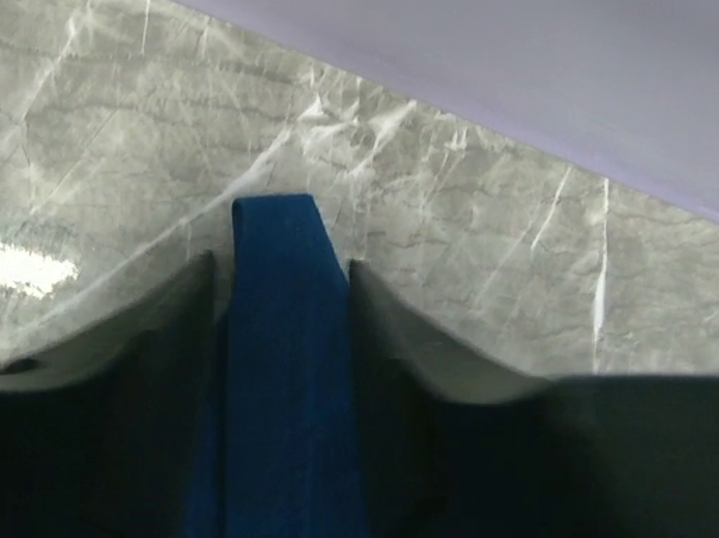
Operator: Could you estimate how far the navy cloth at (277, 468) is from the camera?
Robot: 15.4cm
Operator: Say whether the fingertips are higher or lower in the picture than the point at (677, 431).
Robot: higher
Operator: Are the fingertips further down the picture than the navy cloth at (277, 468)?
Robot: no
